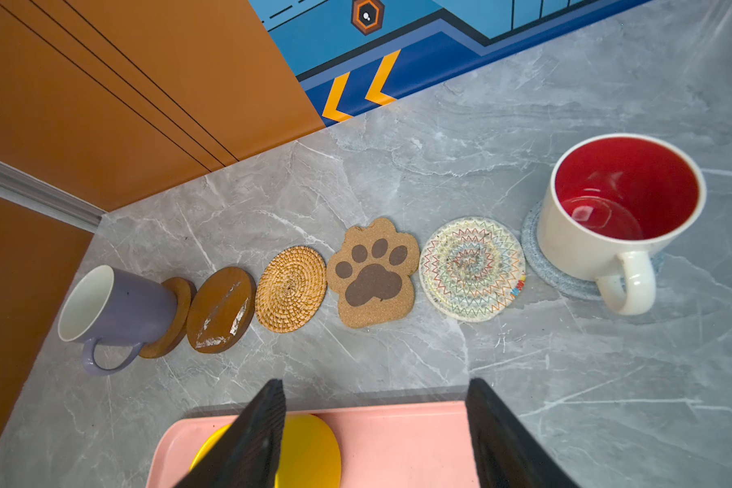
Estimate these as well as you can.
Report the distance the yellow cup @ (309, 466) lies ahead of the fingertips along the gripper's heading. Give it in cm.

4.8 centimeters.

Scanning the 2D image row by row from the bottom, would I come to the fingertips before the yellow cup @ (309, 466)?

No.

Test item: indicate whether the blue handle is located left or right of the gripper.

Left.

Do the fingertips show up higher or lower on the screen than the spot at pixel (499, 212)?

Lower.

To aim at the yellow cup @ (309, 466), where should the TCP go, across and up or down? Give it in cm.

Left: 5.0 centimeters / down: 14.5 centimeters.

